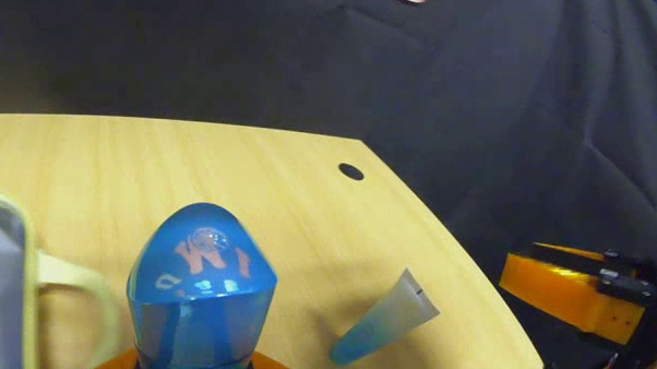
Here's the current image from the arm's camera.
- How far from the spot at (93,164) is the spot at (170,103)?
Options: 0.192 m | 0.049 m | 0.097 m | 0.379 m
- 0.192 m
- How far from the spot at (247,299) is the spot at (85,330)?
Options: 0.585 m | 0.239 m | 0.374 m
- 0.239 m
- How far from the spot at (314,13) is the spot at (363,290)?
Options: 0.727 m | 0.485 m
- 0.485 m
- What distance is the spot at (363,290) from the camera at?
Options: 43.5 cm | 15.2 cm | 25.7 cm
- 43.5 cm
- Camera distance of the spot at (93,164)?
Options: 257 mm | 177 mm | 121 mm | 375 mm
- 375 mm
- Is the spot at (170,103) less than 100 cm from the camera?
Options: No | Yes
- Yes
